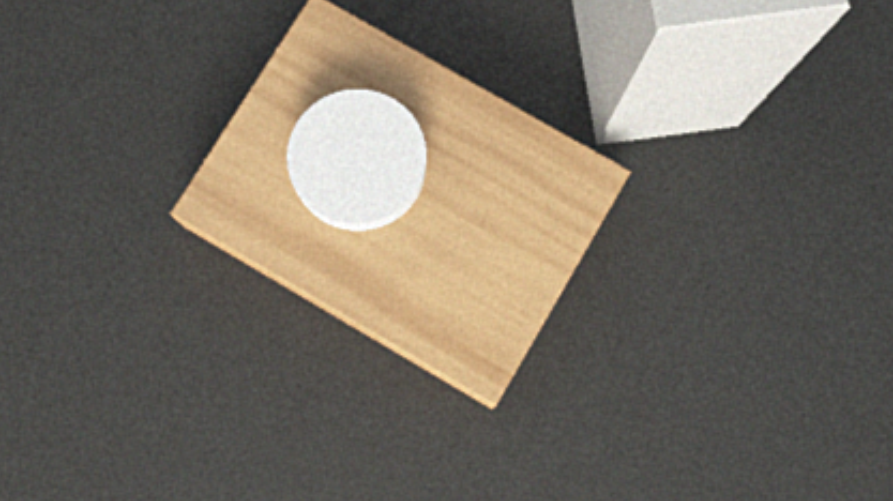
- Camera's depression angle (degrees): 79 deg
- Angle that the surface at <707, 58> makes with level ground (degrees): 90 deg
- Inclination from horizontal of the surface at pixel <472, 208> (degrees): 0 deg
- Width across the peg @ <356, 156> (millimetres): 44 mm
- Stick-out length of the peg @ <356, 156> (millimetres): 9 mm
